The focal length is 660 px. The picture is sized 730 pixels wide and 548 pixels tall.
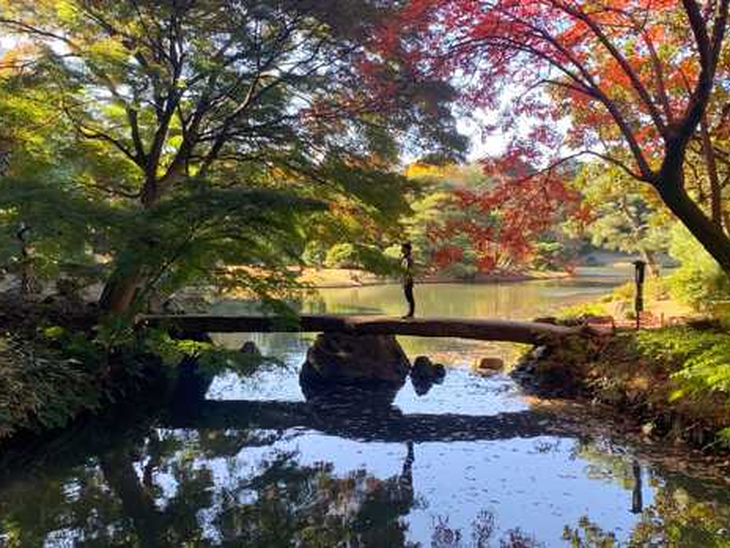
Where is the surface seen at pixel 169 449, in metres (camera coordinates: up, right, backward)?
(-2.32, -2.59, -8.72)

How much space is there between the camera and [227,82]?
34.7ft

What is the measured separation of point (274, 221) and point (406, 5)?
12.9 ft

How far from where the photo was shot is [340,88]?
10.9m

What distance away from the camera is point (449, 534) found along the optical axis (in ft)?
19.2

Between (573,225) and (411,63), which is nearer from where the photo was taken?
(411,63)

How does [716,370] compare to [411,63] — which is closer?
[716,370]

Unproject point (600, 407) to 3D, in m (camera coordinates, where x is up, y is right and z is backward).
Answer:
(-2.03, 3.59, -10.00)

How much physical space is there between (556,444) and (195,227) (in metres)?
5.38

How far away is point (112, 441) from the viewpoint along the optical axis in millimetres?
9003

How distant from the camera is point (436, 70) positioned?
8.93 metres

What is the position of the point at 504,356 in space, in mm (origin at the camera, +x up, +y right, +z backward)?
(-1880, 3173, -14954)

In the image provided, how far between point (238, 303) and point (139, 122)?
1413cm

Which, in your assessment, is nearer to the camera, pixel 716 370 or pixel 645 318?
pixel 716 370

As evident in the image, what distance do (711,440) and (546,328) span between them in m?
4.08

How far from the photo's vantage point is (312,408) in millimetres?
10923

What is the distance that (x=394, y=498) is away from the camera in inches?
266

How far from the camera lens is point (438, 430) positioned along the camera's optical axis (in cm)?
939

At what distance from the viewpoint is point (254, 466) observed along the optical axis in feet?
26.0

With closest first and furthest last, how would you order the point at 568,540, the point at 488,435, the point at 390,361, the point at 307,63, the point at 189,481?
the point at 568,540 → the point at 189,481 → the point at 488,435 → the point at 307,63 → the point at 390,361

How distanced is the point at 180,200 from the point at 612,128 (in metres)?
7.31

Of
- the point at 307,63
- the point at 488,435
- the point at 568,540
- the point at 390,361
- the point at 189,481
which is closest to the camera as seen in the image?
the point at 568,540

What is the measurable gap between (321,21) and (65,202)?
15.2 feet
